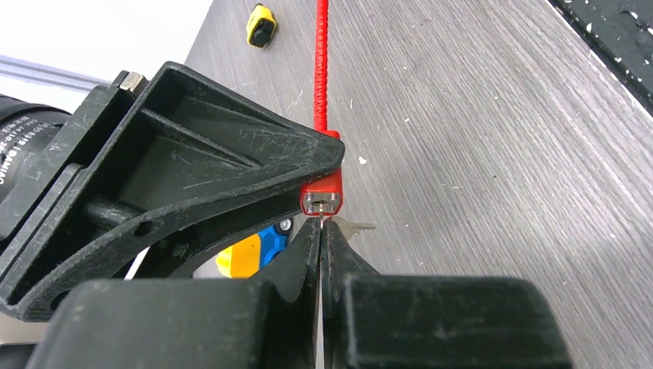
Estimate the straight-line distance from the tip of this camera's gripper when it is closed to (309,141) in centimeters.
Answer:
3.9

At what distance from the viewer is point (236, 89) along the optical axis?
1.859ft

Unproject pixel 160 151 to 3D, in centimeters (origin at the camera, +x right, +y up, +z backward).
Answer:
(-6.6, 1.3, -13.3)

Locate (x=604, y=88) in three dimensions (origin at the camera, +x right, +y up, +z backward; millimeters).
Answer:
(167, 58, -197)

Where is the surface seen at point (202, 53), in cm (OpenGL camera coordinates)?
(-26.4, 28.1, -70.2)

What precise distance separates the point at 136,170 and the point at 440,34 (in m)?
0.261

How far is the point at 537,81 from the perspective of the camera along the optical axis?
224 mm

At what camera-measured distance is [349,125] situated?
358mm

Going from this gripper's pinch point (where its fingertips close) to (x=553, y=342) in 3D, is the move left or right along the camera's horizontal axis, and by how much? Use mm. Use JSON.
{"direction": "right", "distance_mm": 24}

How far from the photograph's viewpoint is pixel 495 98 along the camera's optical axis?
0.245 meters

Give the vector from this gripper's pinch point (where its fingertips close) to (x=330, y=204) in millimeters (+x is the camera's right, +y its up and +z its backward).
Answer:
(5, 10, -1)

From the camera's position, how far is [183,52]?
0.788 meters

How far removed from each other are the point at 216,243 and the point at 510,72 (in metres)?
0.229

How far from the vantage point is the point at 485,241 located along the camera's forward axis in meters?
0.245

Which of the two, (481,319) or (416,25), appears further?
(416,25)

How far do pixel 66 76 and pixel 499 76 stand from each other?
35.13 inches

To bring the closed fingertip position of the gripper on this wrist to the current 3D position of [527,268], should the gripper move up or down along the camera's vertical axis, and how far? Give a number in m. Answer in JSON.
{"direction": "down", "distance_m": 0.038}

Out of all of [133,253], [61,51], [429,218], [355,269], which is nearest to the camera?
[355,269]

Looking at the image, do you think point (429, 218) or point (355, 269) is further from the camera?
point (429, 218)

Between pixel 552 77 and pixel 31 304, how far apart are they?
28.6 cm

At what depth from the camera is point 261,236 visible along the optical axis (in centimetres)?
41.0

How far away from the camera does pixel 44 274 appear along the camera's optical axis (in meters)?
0.104

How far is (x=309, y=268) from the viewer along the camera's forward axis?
0.294ft

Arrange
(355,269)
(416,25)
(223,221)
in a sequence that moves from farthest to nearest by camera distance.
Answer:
(416,25) > (223,221) > (355,269)

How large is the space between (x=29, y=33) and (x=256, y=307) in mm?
905

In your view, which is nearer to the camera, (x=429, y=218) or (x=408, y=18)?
(x=429, y=218)

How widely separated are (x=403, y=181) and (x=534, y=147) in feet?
0.355
